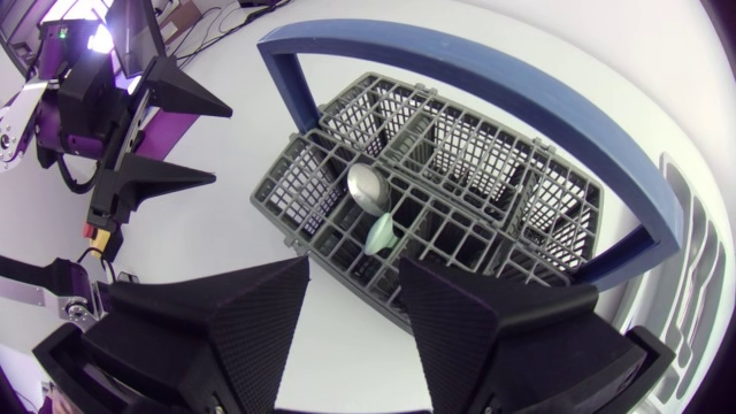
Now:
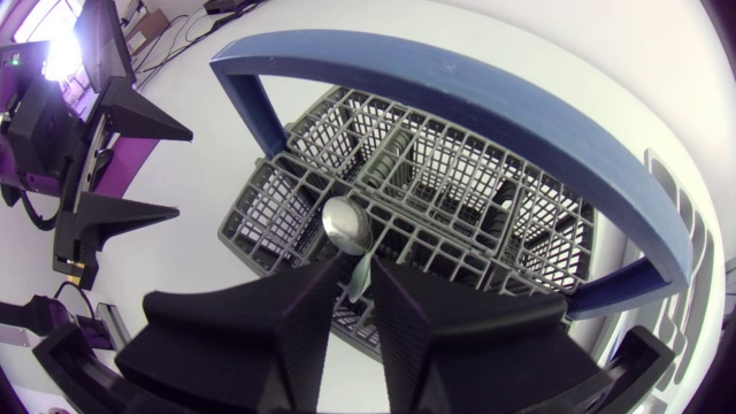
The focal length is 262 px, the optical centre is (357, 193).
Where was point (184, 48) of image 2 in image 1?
[218, 39]
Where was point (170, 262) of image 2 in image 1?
[200, 228]
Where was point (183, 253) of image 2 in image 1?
[213, 220]
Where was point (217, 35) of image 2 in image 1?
[252, 27]
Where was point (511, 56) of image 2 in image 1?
[529, 52]
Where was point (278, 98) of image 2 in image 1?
[310, 84]
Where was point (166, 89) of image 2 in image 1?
[199, 76]
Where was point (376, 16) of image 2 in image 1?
[403, 13]
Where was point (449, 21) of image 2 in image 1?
[471, 18]
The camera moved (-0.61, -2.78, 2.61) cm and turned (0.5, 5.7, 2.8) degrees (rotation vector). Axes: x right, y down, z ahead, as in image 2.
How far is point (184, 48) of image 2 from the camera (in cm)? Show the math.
In image 1: (218, 39)
Lens distortion: too large to triangulate
Depth by eye ≈ 59.1 cm
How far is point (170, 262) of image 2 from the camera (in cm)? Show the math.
In image 1: (200, 228)
Lens distortion: too large to triangulate
Depth by eye ≈ 28.5 cm
